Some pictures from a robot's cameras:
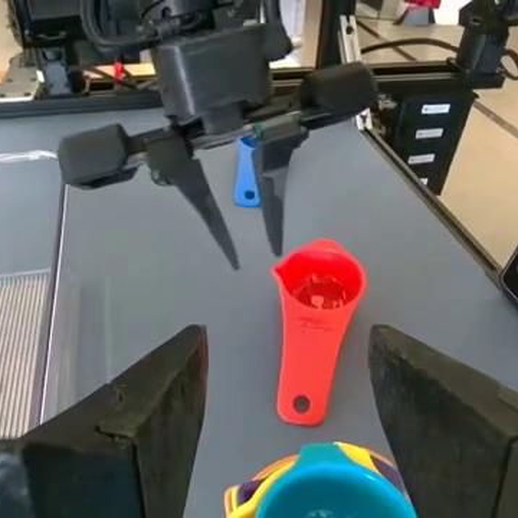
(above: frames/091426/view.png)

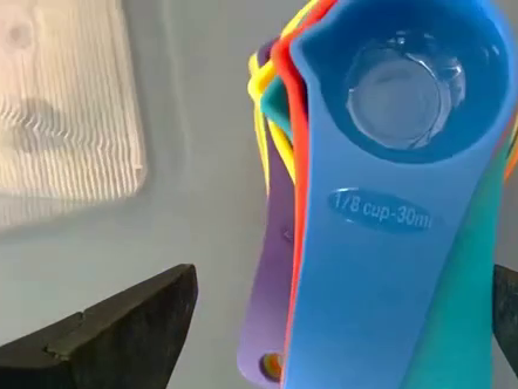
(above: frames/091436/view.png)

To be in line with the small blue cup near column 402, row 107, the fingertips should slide 1.4 centimeters to the right.
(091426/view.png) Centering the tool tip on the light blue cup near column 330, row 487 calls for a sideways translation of 2.2 centimeters to the right.
